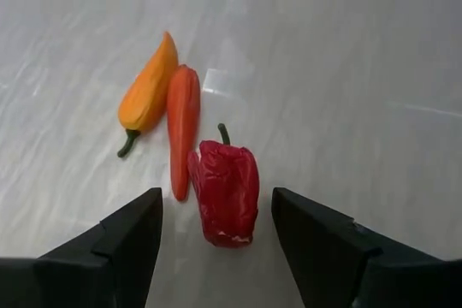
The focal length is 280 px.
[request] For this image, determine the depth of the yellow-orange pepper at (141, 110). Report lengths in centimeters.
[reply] 11.6 centimeters
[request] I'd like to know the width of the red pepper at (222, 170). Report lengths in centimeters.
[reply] 2.1 centimeters
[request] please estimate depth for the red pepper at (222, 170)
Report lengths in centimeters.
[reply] 9.3 centimeters
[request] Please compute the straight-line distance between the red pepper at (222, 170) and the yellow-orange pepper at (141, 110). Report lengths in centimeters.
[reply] 4.6 centimeters
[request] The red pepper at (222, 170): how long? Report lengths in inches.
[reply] 1.4 inches
